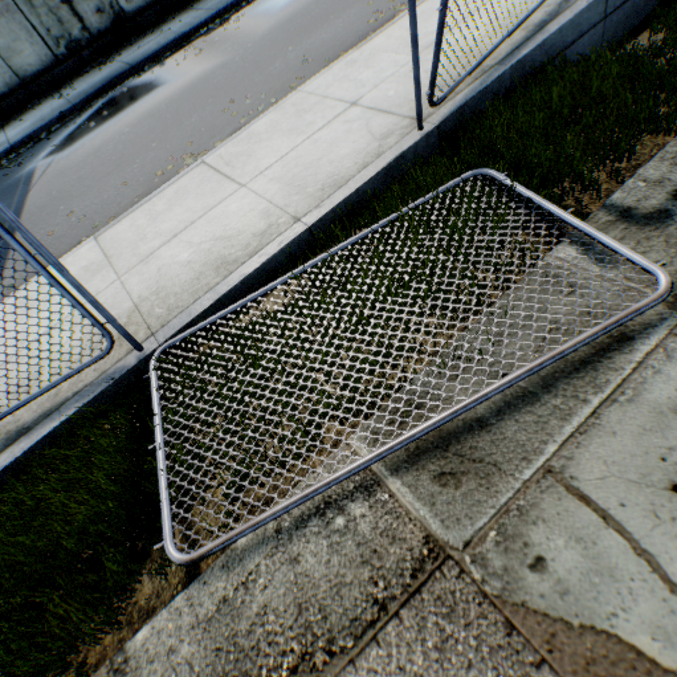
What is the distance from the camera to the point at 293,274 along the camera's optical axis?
3.92 m

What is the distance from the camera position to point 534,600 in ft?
6.63

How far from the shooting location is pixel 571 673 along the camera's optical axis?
6.04 feet

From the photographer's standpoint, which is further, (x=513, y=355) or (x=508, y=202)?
(x=508, y=202)

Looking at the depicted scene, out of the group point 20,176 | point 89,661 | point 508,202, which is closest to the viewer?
point 89,661

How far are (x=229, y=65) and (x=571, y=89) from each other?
25.0ft

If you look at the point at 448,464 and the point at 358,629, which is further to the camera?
the point at 448,464

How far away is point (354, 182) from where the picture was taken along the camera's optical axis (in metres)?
4.53

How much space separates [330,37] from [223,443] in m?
8.08

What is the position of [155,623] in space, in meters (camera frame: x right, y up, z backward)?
(-1.08, -1.68, -2.51)

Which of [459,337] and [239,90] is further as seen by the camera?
[239,90]

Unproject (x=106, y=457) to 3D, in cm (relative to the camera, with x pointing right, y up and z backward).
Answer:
(-192, -99, -349)

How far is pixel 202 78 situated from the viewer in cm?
917

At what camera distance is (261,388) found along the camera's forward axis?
11.2 ft

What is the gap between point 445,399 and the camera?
2746 mm

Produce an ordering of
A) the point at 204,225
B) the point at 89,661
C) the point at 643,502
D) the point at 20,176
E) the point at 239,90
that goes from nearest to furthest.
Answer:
the point at 643,502, the point at 89,661, the point at 204,225, the point at 239,90, the point at 20,176

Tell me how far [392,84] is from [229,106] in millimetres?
3495

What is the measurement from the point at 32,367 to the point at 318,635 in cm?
408

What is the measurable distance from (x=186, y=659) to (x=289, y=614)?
0.64m

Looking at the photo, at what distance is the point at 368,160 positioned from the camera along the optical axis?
4.68 meters

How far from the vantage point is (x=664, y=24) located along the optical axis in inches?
186

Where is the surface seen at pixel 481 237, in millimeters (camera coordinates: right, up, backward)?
(1145, 811, -3420)

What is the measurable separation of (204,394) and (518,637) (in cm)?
268
